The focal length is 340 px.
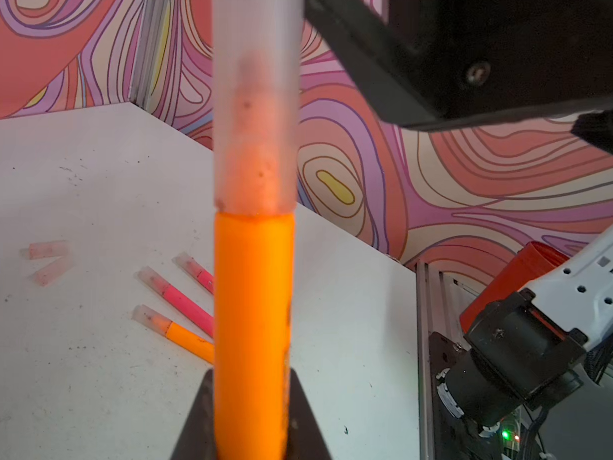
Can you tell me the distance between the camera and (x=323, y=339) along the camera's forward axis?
434 mm

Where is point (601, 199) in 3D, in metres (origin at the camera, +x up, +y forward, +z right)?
(0.050, 0.621, 0.454)

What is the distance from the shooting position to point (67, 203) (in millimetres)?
388

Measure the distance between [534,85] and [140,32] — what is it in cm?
82.0

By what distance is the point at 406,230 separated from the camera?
71.9 cm

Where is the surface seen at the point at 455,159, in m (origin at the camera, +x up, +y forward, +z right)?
(0.121, 0.646, 0.256)

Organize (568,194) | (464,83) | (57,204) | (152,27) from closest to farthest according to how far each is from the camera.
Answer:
(464,83) → (57,204) → (568,194) → (152,27)

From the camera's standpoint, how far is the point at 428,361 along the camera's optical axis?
0.494 meters

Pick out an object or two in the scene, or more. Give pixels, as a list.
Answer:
- orange pen [254,320]
- pale pen cap [256,76]

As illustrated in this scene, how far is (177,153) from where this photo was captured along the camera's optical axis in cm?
61.8

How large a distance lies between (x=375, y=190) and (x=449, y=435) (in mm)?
405

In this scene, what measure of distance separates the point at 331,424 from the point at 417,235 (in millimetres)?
446

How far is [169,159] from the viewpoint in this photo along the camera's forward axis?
1.931 ft

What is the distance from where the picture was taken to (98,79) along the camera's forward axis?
0.628 m

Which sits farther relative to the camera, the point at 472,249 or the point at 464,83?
the point at 472,249

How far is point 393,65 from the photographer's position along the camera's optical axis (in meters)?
0.087

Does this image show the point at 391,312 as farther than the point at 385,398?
Yes

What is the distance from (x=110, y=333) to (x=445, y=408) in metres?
0.374
